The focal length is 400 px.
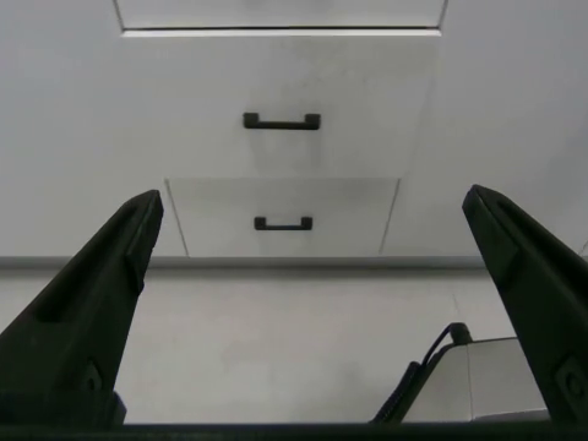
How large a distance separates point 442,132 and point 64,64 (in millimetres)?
510

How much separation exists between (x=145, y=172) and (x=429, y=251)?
0.519m

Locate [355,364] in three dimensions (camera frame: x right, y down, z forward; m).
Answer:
(0.113, 0.262, 0.732)

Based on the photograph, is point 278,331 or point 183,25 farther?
point 278,331

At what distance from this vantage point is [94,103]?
0.540 metres

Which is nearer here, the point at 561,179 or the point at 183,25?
the point at 183,25

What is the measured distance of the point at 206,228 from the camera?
2.321 ft

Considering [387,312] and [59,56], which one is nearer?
[59,56]

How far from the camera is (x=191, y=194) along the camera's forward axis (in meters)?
0.650

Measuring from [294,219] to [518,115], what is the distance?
365 mm

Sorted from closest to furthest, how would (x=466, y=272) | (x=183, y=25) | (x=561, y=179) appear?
(x=183, y=25) → (x=561, y=179) → (x=466, y=272)

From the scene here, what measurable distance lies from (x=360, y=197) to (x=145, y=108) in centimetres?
35.0

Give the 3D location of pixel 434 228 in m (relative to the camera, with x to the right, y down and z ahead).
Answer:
(0.248, 0.015, 0.715)

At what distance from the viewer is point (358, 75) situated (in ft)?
1.641

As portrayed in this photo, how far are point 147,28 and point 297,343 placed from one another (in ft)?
1.849

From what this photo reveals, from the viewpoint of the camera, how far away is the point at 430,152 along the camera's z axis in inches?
23.65

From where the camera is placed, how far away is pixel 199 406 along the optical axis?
0.680 m

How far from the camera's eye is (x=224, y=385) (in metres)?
0.703

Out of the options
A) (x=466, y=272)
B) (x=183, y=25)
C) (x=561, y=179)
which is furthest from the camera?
(x=466, y=272)

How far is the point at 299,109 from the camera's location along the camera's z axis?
1.744ft

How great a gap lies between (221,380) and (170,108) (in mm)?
465

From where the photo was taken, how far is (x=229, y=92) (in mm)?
517

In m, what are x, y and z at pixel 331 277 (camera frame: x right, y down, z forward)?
(0.080, 0.120, 0.849)
